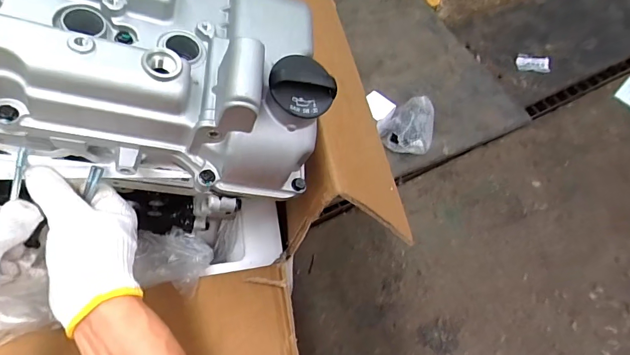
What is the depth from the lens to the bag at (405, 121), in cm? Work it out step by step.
Edge pixels: (417, 96), (417, 155)
Real size parallel to the image plane ~ 14.2 cm
Size in pixels = 155 - 96 = 59 px
Focal length ~ 390 px
Distance from the camera = focal length * real size / size in pixels = 390 * 14.2 / 59 = 93.9 cm
